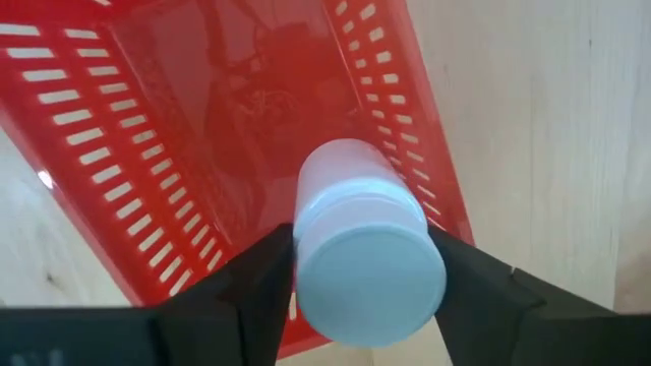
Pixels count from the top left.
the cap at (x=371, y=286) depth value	7.8 cm
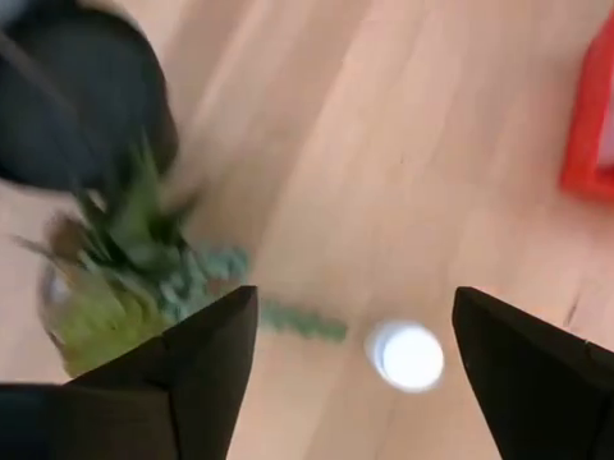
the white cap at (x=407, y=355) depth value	24.4 cm
